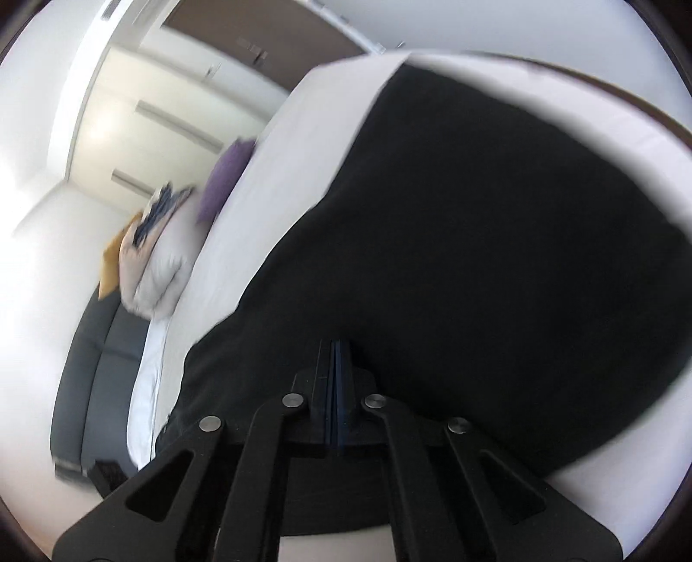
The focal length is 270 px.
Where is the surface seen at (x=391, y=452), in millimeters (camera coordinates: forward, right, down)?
(60, 12, 43)

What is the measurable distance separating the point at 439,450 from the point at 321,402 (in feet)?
0.14

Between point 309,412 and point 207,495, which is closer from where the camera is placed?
point 207,495

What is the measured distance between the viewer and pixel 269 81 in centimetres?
193.3

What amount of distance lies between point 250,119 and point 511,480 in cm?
233.5

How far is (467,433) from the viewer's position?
0.219 ft

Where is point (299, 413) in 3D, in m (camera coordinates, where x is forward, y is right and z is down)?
(0.078, -0.015, 0.039)

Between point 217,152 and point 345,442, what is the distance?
236.0cm

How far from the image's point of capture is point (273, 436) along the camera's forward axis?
6.5cm

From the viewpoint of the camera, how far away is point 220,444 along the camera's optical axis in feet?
0.21

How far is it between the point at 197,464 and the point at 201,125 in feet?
7.75

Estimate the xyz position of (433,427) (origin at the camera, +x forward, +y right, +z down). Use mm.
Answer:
(73, 27, 43)

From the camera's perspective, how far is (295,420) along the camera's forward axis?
77 mm

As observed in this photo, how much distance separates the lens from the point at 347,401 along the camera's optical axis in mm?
82

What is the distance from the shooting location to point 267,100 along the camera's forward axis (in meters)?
2.01

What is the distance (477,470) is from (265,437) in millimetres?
58

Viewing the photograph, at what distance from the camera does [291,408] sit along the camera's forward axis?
0.08 metres

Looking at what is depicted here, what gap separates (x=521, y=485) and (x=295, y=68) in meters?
2.88

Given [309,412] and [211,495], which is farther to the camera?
[309,412]

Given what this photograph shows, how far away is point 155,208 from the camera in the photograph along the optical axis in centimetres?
93.0
